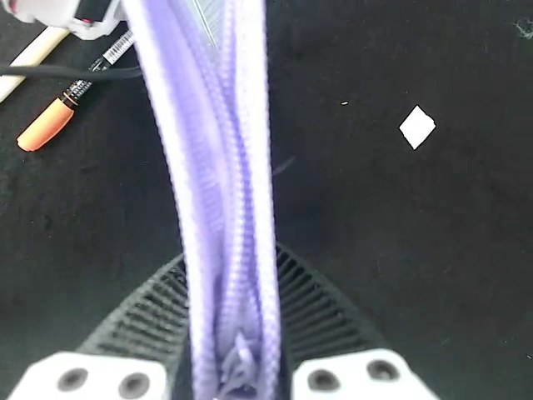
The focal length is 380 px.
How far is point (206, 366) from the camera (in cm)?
9.5
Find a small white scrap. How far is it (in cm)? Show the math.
Pixel: (416, 127)
Endpoints: (405, 139), (427, 115)
Size in the image = sqrt((427 - 405)^2 + (139 - 115)^2) = 33 px
Actual size ≈ 2.3 cm
Distance from the camera = focal length * actual size / size in the image = 380 * 2.3 / 33 = 26.5 cm
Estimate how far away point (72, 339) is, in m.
0.27
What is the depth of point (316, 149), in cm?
27.0
